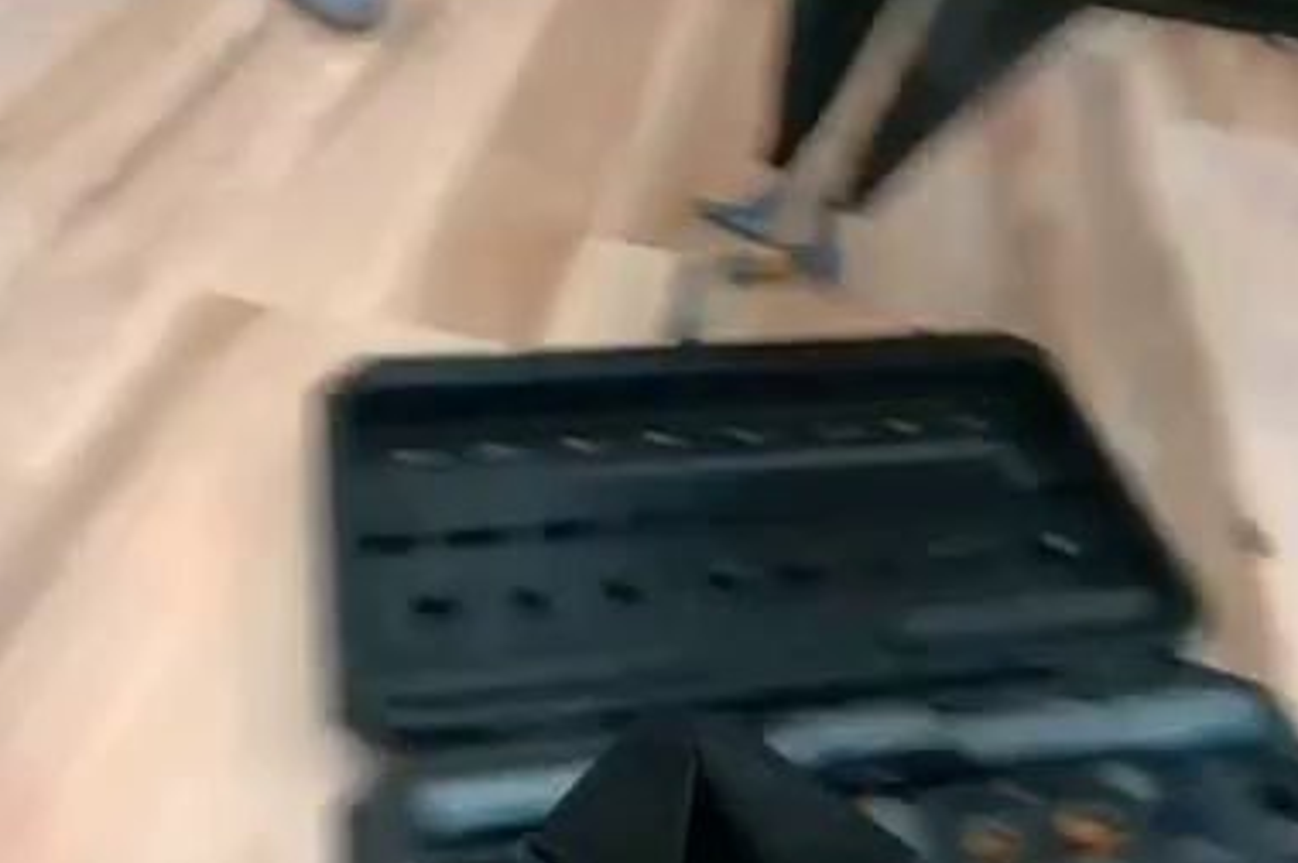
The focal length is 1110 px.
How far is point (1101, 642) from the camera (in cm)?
21.5
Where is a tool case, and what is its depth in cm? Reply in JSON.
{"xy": [813, 539], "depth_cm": 22.9}
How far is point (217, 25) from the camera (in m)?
0.376
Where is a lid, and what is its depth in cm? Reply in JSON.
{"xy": [724, 525], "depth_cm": 23.1}
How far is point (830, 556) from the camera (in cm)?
22.6
